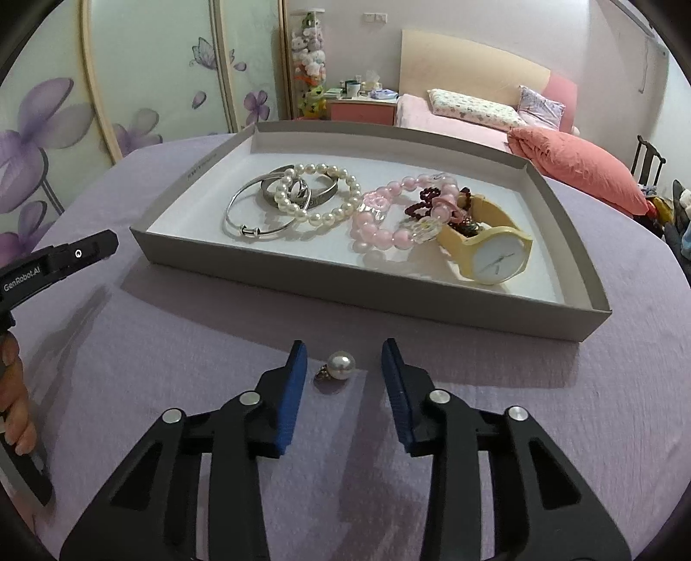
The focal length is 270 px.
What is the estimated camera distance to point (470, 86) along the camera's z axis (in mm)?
1412

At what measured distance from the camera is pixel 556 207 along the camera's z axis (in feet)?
0.57

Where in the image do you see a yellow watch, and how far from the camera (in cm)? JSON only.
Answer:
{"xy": [496, 258], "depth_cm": 13.4}

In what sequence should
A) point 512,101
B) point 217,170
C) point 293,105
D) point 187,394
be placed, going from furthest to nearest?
point 293,105
point 512,101
point 217,170
point 187,394

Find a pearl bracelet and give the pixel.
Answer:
(321, 196)

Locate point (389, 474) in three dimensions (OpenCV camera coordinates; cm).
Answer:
(1.9, 8.3, 9.1)

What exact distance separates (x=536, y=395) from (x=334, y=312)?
12.4 centimetres

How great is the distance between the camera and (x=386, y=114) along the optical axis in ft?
5.01

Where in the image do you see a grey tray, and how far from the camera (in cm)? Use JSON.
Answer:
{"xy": [358, 300], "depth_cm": 13.8}

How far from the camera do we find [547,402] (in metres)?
0.10

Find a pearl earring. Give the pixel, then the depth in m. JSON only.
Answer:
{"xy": [340, 366], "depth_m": 0.115}

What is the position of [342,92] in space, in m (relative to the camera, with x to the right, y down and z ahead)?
(-0.017, -1.355, 1.578)

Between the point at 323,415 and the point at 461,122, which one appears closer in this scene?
the point at 323,415

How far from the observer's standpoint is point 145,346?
126 mm

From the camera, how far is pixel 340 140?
0.872ft

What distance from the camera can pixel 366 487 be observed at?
0.09 m

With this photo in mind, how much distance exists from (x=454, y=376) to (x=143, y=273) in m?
0.22

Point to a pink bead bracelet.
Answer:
[382, 235]

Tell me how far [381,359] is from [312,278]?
0.169 feet

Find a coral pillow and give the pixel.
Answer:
(574,168)

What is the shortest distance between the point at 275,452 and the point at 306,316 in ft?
0.28

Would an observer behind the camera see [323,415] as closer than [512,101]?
Yes

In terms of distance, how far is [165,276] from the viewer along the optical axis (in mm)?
161
